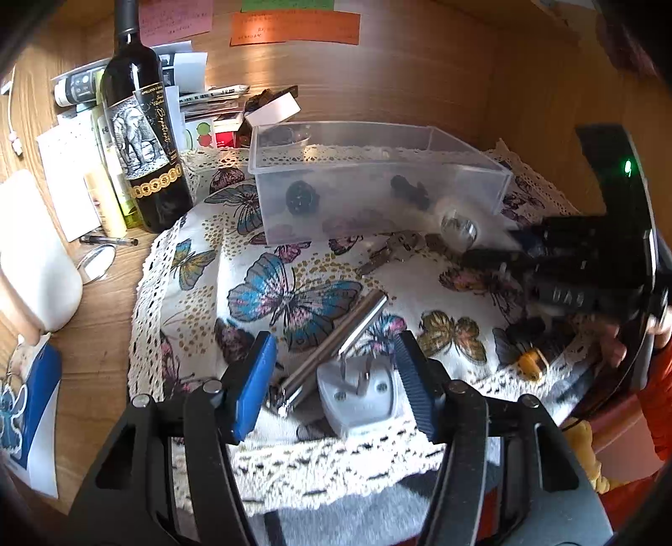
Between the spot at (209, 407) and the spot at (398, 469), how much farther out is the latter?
about 1.4 inches
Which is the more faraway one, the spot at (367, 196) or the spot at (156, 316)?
the spot at (367, 196)
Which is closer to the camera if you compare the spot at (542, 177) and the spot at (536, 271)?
the spot at (536, 271)
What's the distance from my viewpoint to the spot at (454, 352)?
about 5.9 inches
